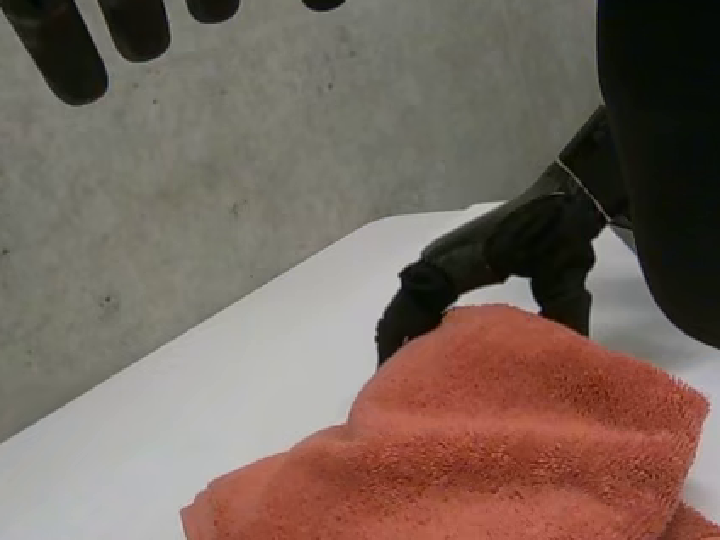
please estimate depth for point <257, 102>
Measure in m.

0.866 metres.

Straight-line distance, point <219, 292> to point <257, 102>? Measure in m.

0.255 metres.

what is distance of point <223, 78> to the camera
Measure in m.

0.828 metres.

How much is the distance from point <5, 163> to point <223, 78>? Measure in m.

0.291 metres.

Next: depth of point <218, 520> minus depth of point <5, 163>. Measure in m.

-0.320 metres.

